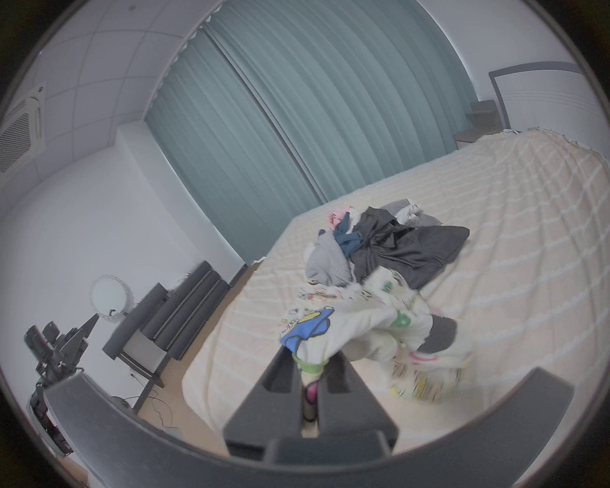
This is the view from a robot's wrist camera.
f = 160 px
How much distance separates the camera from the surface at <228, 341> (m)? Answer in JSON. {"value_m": 0.550}
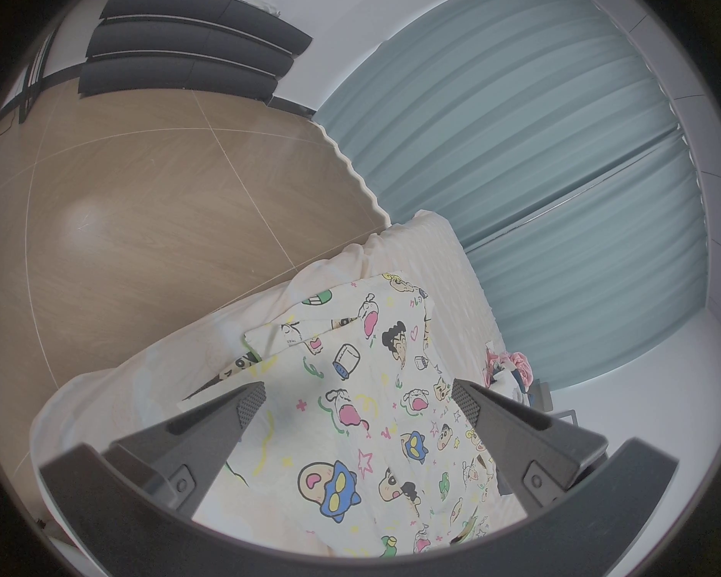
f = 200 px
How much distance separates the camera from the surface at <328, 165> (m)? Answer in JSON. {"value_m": 1.233}
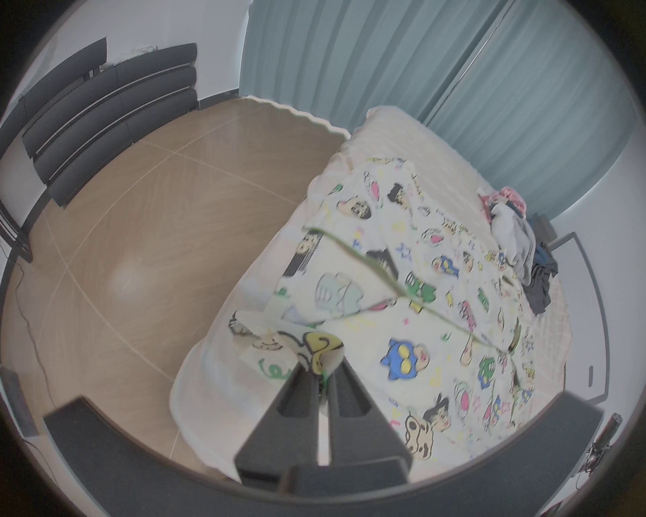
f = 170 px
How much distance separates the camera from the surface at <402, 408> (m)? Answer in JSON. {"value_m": 0.118}
